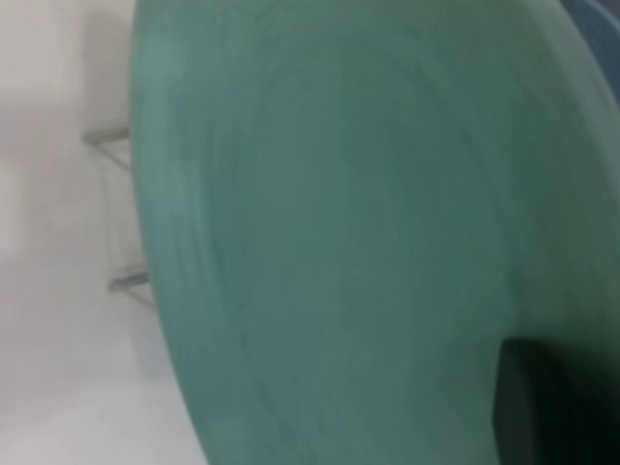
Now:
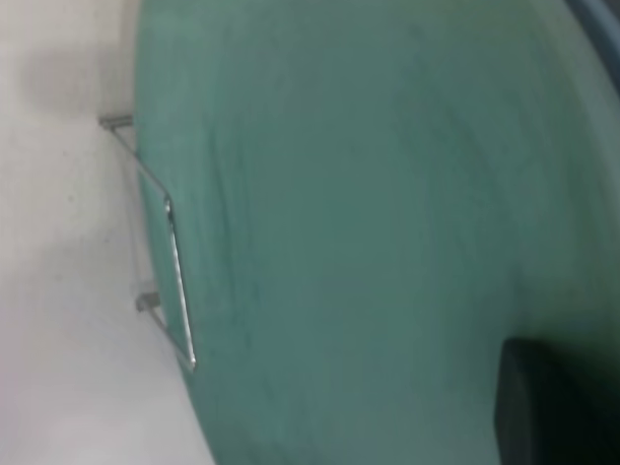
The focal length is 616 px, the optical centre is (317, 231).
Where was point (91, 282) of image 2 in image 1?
[78, 269]
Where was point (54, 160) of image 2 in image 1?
[50, 169]
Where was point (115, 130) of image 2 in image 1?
[100, 144]
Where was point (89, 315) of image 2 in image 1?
[75, 297]
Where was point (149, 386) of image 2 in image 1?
[124, 359]
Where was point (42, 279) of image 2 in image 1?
[37, 266]
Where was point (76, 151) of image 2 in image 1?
[68, 162]
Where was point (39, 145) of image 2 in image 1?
[38, 156]
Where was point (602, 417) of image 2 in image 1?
on the gripper
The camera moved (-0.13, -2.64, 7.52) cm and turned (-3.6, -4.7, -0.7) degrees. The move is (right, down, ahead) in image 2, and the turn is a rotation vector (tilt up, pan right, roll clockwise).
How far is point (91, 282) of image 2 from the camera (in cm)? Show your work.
Match in image 1: (78, 269)
Lens distortion: small
Corrected for the turn = (78, 269) rotated by (3.6, 4.7, 0.7) degrees = (135, 227)
Parallax in y = 227 - 282 = -55 px
Pixels from centre = 227 - 231 = -4 px
Depth = (focal length × move down - pixels from centre × move ahead) / parallax = (616 × (-2.64) - (-4) × 7.52) / (-55) = (-1626.24 - (-30.08)) / (-55) = -1596.16 / (-55) = 29.0 cm
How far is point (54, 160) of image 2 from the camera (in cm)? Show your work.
Match in image 1: (50, 169)
Lens distortion: small
Corrected for the turn = (50, 169) rotated by (3.6, 4.7, 0.7) degrees = (107, 129)
Parallax in x = 107 - 54 = 53 px
Pixels from centre = 107 - 317 = -210 px
Depth = (focal length × move right - pixels from centre × move ahead) / parallax = (616 × (-0.13) - (-210) × 7.52) / 53 = (-80.08 - (-1579.2)) / 53 = 1499.12 / 53 = 28.3 cm
